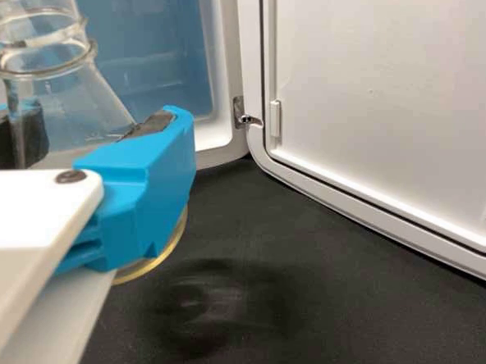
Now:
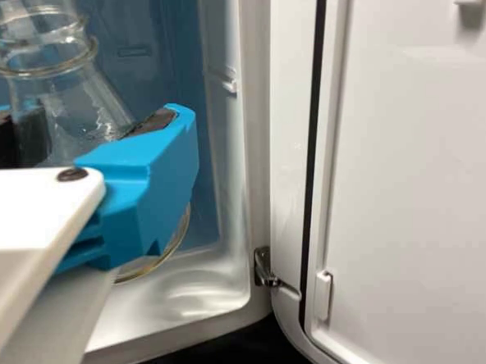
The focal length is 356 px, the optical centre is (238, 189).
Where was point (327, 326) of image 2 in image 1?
[281, 142]
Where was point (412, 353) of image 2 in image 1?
[325, 140]
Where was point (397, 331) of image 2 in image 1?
[317, 128]
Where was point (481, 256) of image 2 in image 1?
[351, 55]
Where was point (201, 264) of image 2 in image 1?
[199, 126]
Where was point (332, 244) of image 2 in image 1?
[279, 78]
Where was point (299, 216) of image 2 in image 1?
[258, 62]
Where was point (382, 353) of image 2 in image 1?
[311, 149]
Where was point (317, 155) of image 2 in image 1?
[265, 11]
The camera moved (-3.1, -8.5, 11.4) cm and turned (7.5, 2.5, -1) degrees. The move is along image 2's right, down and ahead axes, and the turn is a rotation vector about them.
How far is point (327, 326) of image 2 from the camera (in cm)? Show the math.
Match in image 1: (281, 142)
Lens distortion: small
Corrected for the turn = (281, 142) rotated by (-7.5, -2.5, 1) degrees = (265, 190)
Parallax in y = 190 − 326 = -136 px
Pixels from centre = 190 − 189 = 1 px
Depth = (focal length × move down − pixels from centre × move ahead) / parallax = (356 × (-8.5) − 1 × 11.4) / (-136) = (-3026 − 11.4) / (-136) = -3037.4 / (-136) = 22.3 cm
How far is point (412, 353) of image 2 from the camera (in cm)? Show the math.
Match in image 1: (325, 140)
Lens distortion: small
Corrected for the turn = (325, 140) rotated by (-7.5, -2.5, 1) degrees = (308, 189)
Parallax in y = 189 − 353 = -164 px
Pixels from centre = 189 − 189 = 0 px
Depth = (focal length × move down − pixels from centre × move ahead) / parallax = (356 × (-8.5) − 0 × 11.4) / (-164) = (-3026 − 0) / (-164) = -3026 / (-164) = 18.5 cm
